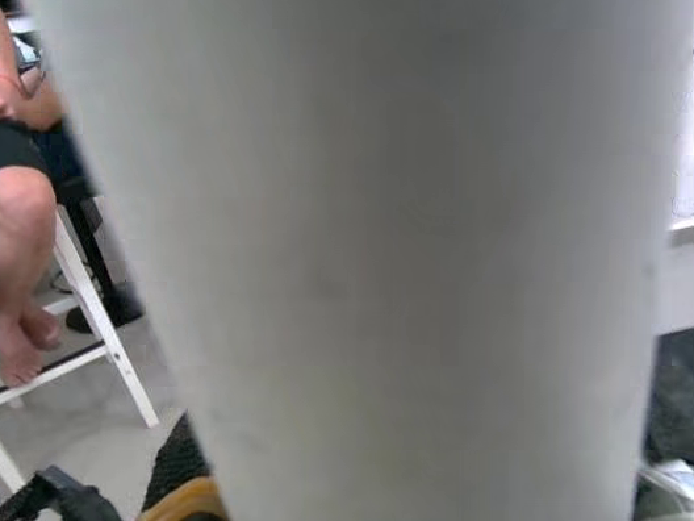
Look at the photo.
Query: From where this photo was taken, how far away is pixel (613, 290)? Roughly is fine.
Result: Roughly 5 centimetres.
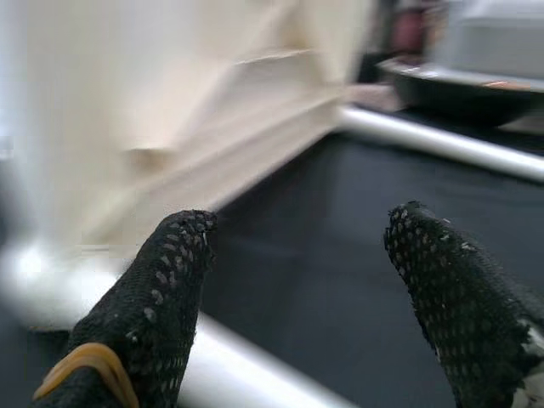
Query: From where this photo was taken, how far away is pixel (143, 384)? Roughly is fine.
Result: Roughly 6 centimetres.
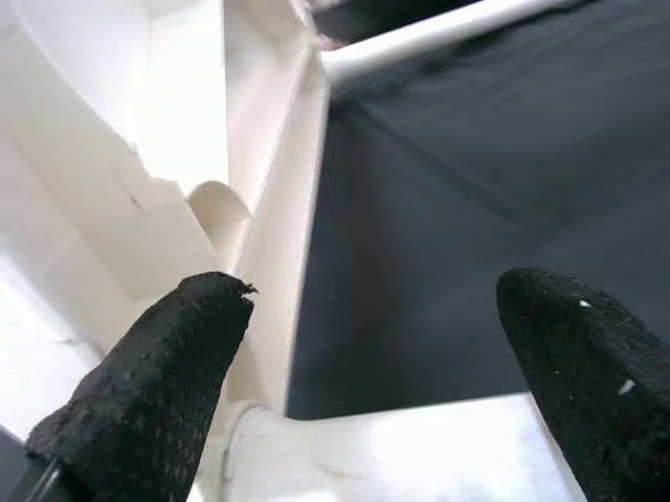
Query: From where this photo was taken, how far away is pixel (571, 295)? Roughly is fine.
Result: Roughly 8 centimetres.
